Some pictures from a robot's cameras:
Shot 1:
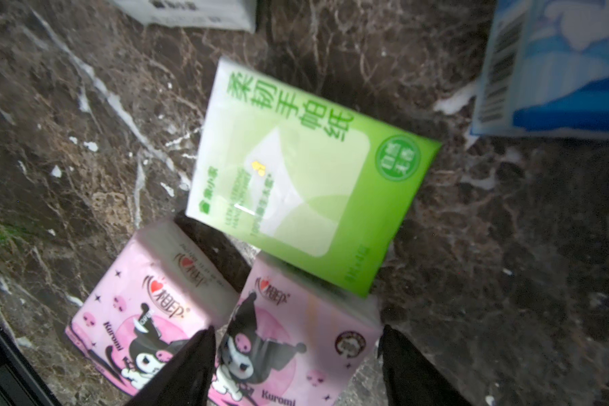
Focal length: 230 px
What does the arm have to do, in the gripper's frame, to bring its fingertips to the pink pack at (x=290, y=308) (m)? Left 0.002 metres / up 0.020 metres / back 0.004 metres.
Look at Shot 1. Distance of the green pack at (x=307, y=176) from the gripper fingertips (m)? 0.064 metres.
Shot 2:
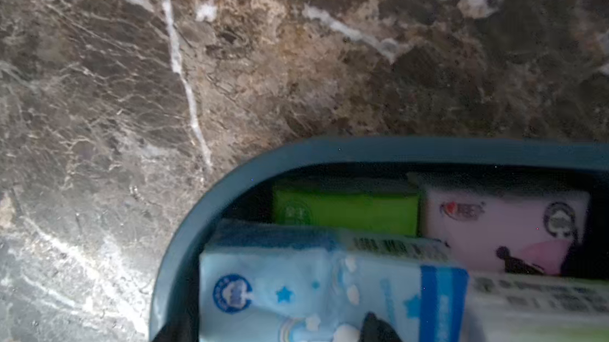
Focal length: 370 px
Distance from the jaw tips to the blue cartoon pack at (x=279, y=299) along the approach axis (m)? 0.005 metres.
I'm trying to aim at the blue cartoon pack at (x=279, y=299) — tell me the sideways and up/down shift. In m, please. Right 0.001 metres / up 0.005 metres.
